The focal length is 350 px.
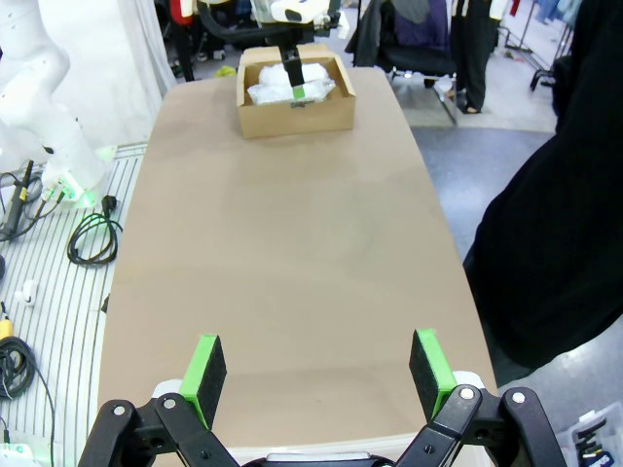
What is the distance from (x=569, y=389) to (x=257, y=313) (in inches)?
61.47

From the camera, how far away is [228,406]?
44.1 cm

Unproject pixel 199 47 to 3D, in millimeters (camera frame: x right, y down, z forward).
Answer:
(-935, -1610, 2553)

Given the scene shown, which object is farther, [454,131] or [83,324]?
[454,131]

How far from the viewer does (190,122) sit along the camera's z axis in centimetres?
78.0

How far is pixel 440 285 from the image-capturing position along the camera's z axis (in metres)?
0.54

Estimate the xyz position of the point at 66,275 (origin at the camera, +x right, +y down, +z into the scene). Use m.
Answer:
(-0.584, 0.084, 0.704)

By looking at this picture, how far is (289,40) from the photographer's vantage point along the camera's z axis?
1.832ft

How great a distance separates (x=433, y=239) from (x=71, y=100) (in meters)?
2.03

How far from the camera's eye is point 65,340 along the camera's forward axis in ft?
2.03

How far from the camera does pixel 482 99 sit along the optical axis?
220.7 cm

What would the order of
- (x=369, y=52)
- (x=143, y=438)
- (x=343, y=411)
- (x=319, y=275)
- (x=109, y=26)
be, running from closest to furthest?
(x=143, y=438)
(x=343, y=411)
(x=319, y=275)
(x=109, y=26)
(x=369, y=52)

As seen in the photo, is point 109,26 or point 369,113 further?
point 109,26

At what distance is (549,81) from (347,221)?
3259mm

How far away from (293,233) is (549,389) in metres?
1.43

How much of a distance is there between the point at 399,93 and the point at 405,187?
6.675ft

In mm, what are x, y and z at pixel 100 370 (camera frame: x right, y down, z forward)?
(-328, 202, 460)

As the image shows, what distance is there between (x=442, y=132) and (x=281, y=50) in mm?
1845

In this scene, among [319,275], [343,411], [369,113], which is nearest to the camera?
[343,411]

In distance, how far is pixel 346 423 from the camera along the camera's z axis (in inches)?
16.84

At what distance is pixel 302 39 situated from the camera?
1.857ft

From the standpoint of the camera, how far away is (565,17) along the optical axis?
1.86 m
